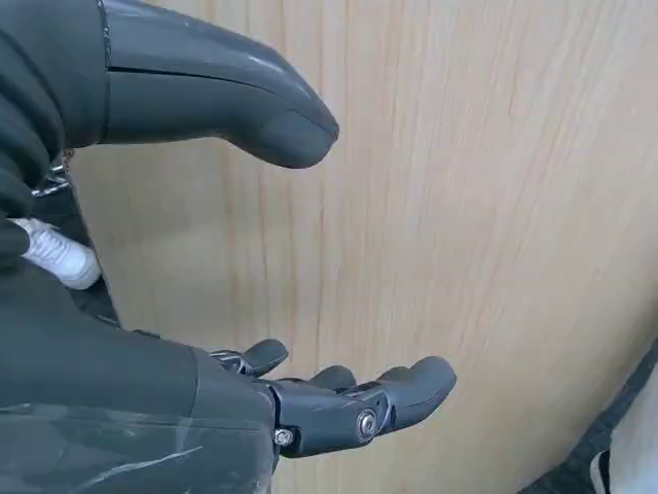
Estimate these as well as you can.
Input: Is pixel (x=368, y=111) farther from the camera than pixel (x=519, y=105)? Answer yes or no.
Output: no
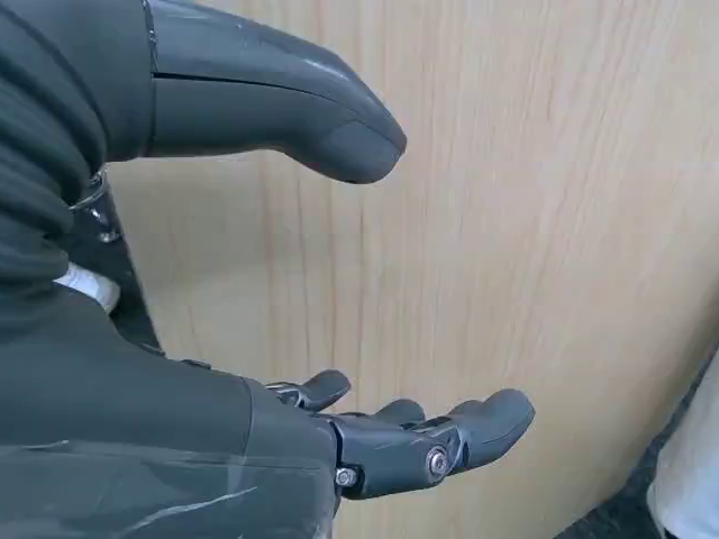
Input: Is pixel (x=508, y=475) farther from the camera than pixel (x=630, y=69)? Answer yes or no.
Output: yes
